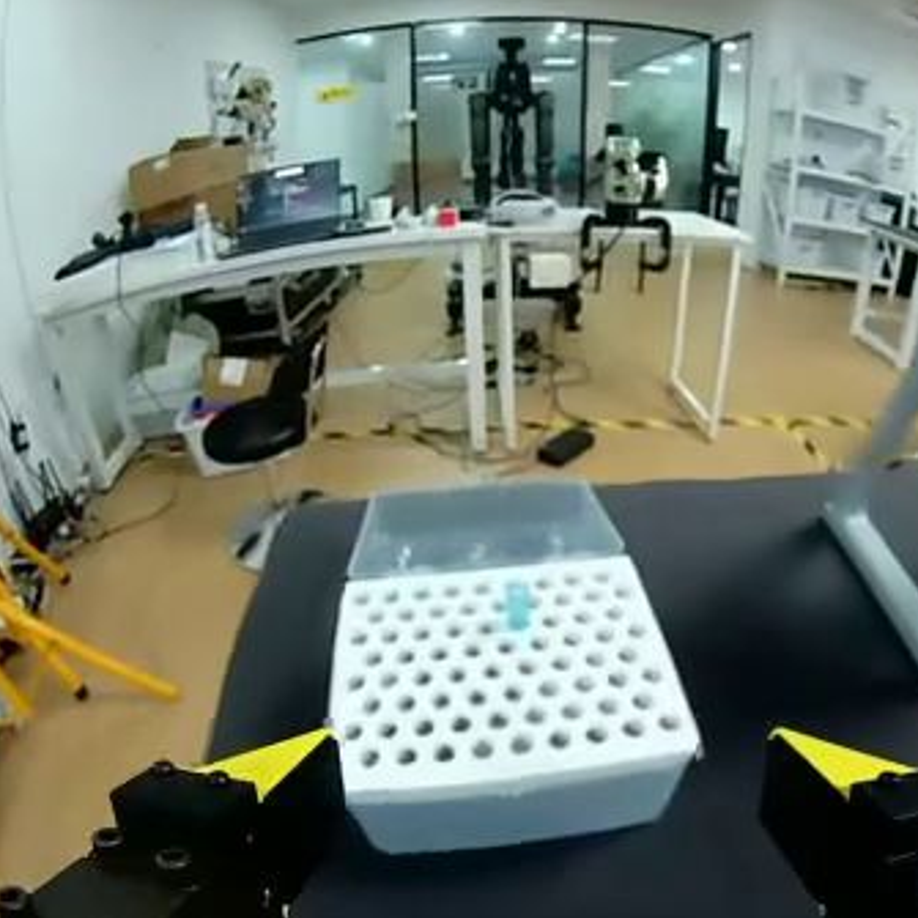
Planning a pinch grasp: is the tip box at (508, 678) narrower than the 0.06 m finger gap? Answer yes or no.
No
